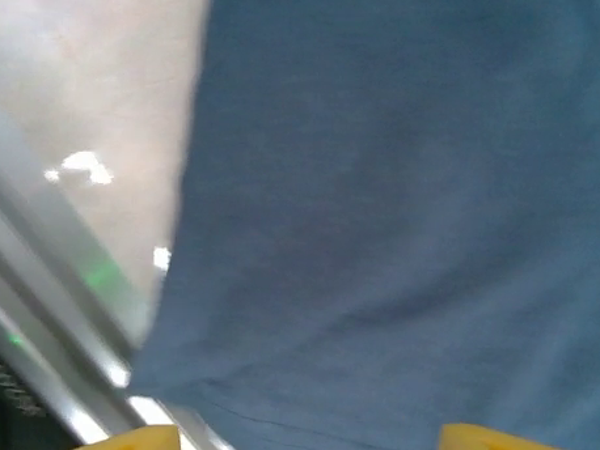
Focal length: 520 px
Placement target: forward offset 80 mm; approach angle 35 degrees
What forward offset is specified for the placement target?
The specified forward offset is 80 mm.
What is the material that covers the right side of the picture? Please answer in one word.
Fabric
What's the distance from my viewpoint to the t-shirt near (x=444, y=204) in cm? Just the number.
15.4
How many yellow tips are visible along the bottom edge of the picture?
Two yellow tips
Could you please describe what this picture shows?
The picture shows a close view of a dark blue piece of fabric lying over a shiny, pale surface with metallic strips along its edge, and two yellow tips are visible at the bottom.
